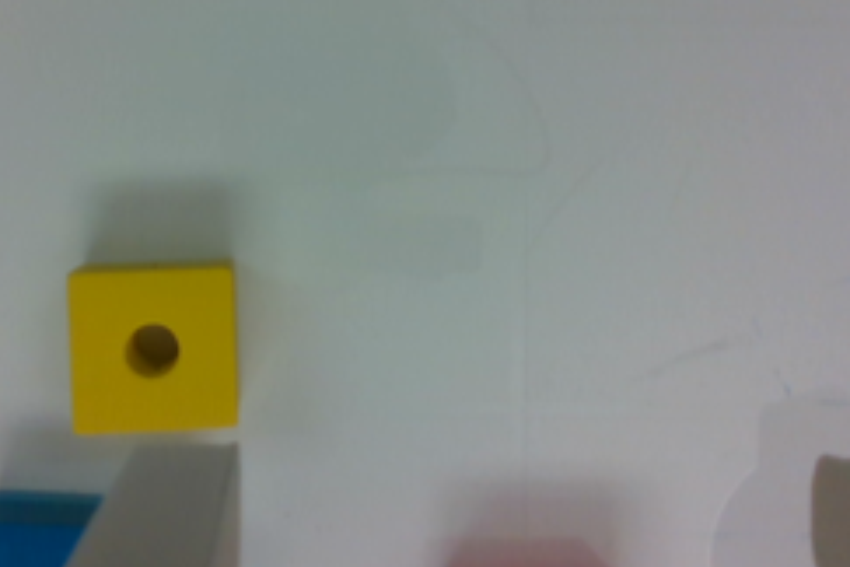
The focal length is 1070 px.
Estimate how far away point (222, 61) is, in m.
0.354
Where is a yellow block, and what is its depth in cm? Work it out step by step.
Location: (152, 330)
Endpoints: (149, 268), (156, 429)
Span in the image = sqrt((156 - 149)^2 + (429 - 268)^2) = 161 px
Physical span: about 4.9 cm
Depth = focal length * physical span / span in the image = 1070 * 4.9 / 161 = 32.6 cm
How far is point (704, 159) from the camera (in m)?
0.357
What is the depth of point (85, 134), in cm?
35.3
